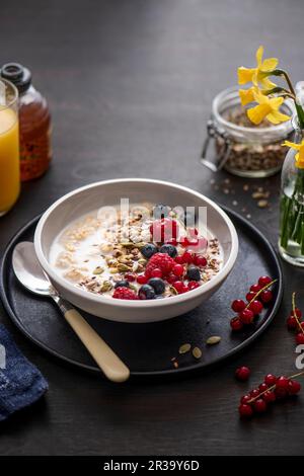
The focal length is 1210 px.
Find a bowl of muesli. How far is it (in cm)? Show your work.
Location: (136, 249)
Edges: (34, 245), (237, 251)
Apparent size = sqrt((237 - 34)^2 + (251 - 245)^2) = 203 px
Real size: about 17.5 cm
Distance = focal length * real size / apparent size = 1210 * 17.5 / 203 = 104.3 cm
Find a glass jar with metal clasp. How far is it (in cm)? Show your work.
Location: (243, 139)
Edges: (208, 121), (283, 160)
Apparent size = sqrt((283 - 208)^2 + (160 - 121)^2) = 85 px
Real size: about 8.4 cm
Distance = focal length * real size / apparent size = 1210 * 8.4 / 85 = 119.6 cm
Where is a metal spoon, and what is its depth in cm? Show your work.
Location: (70, 314)
Edges: (14, 248), (125, 380)
Apparent size = sqrt((125 - 14)^2 + (380 - 248)^2) = 172 px
Real size: about 14.2 cm
Distance = focal length * real size / apparent size = 1210 * 14.2 / 172 = 99.9 cm
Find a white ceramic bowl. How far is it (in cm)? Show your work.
Location: (134, 194)
Edges: (34, 235), (235, 255)
Apparent size = sqrt((235 - 34)^2 + (255 - 235)^2) = 202 px
Real size: about 17.7 cm
Distance = focal length * real size / apparent size = 1210 * 17.7 / 202 = 106.0 cm
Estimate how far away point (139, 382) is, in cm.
96.6
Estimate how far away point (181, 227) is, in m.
1.065
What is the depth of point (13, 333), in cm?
100.8
